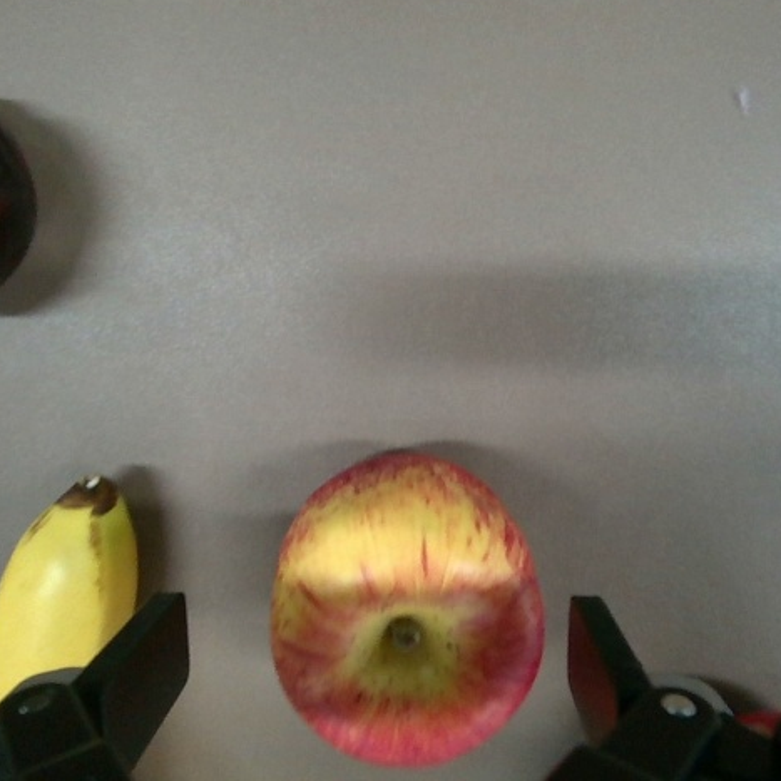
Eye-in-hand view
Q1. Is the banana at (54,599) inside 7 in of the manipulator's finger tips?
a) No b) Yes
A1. b

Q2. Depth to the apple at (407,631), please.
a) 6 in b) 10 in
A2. a

